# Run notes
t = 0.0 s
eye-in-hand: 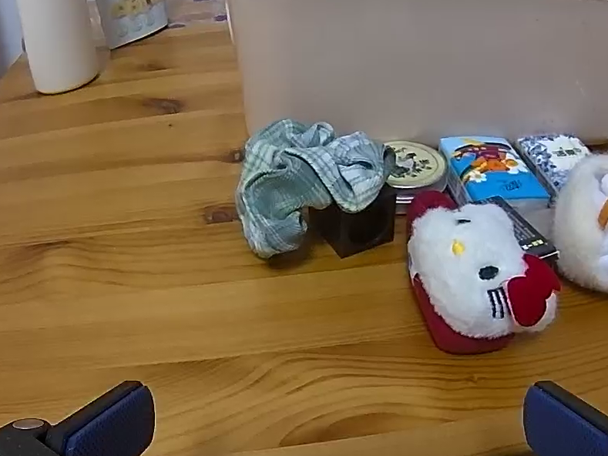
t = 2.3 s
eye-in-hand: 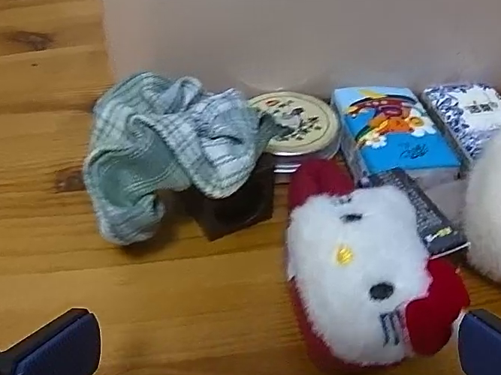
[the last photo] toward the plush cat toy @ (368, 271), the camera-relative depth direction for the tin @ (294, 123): closer
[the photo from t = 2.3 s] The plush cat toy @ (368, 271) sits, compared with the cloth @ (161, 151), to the right in the photo.
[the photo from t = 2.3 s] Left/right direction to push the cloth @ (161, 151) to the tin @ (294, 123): right.
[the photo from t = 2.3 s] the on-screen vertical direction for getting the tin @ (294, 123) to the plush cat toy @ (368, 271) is down
